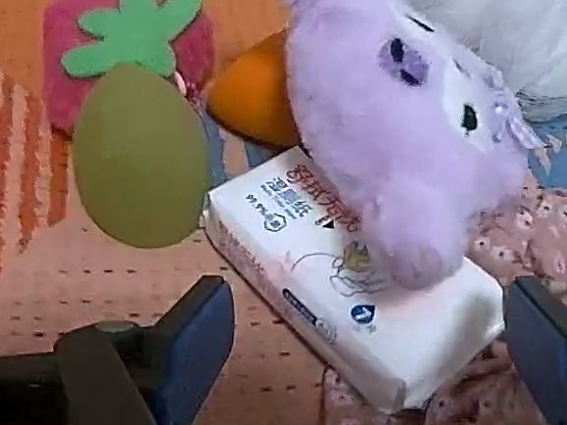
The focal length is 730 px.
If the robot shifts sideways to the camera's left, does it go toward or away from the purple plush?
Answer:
Away from.
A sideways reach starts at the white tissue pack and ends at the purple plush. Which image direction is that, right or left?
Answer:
Right.
